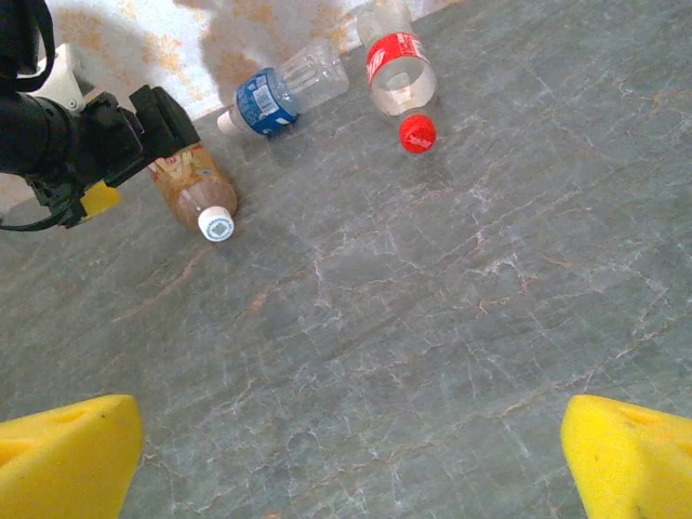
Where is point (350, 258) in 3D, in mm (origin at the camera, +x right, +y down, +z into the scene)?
(0, 3, 358)

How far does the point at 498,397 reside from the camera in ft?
0.83

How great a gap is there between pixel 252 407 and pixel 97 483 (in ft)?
0.83

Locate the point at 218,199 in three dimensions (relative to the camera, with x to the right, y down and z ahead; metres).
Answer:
(-0.129, -0.055, 0.413)

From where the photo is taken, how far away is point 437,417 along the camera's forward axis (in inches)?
10.30

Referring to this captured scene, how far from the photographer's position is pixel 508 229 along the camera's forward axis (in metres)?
0.31

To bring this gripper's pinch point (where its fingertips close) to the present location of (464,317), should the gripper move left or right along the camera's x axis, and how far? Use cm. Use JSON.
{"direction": "right", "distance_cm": 7.8}

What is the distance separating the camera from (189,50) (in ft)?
1.78

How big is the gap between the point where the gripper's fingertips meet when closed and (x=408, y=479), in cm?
18.7

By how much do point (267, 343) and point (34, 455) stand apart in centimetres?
28.5

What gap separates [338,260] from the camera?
14.26 inches

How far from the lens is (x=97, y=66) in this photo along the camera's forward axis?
1.828ft

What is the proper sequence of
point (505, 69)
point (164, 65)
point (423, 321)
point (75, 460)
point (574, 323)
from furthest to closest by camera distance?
point (164, 65), point (505, 69), point (423, 321), point (574, 323), point (75, 460)

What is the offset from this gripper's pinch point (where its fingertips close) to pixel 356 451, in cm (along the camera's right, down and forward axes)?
(0.3, 9.1, 17.8)

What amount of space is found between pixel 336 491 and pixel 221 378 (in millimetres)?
137

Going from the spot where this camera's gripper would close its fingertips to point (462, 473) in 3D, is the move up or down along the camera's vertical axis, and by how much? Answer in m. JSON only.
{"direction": "down", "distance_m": 0.089}

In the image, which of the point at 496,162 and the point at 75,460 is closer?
the point at 75,460

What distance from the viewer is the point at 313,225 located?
0.40m

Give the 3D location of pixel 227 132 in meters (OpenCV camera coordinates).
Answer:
(-0.147, -0.148, 0.505)

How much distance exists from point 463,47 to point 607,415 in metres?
0.46

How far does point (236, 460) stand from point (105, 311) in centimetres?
25.9

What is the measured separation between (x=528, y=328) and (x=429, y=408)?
81mm

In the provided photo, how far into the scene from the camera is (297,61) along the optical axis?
45.0 centimetres

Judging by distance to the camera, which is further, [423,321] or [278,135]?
[278,135]

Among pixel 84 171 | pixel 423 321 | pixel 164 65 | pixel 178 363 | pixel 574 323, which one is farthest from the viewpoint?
pixel 164 65

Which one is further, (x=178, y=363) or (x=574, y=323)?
(x=178, y=363)

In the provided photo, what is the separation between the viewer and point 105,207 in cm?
41.7
